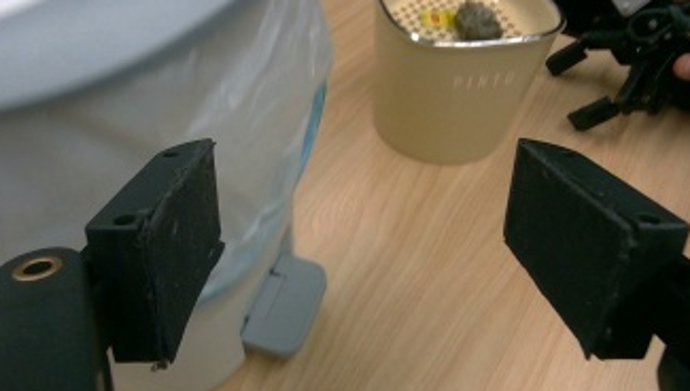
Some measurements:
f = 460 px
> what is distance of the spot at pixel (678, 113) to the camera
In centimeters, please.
About 49.0 cm.
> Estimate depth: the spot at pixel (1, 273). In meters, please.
Approximately 0.068 m.
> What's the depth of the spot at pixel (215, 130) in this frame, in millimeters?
Maybe 152 mm.
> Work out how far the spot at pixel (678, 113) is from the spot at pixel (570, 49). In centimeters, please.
13.0 cm
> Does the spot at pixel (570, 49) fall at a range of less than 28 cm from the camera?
no
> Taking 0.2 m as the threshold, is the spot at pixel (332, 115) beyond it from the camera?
yes
